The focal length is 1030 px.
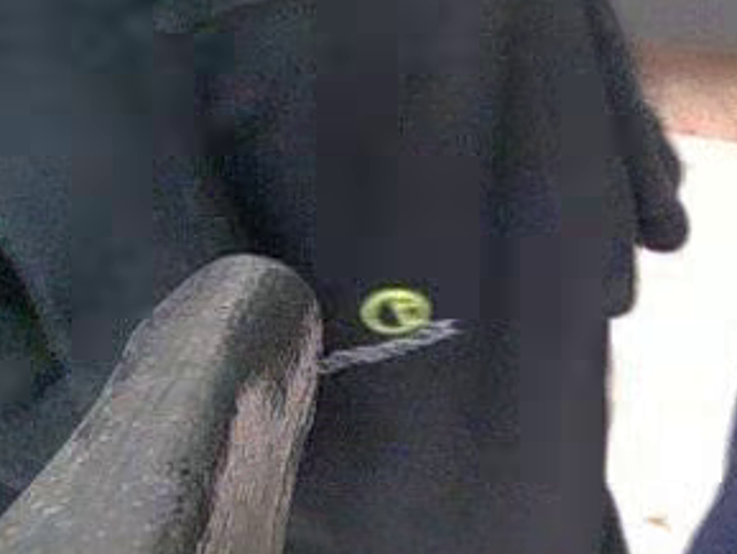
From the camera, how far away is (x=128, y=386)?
76 mm

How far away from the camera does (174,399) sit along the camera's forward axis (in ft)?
0.239

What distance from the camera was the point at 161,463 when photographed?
0.067 metres

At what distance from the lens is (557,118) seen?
349 mm

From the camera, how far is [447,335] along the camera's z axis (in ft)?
1.218

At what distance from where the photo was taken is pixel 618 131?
14.77 inches

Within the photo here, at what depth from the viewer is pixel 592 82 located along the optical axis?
35.3 cm

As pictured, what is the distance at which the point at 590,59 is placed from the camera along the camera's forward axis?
1.142 ft

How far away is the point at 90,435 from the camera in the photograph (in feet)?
0.234
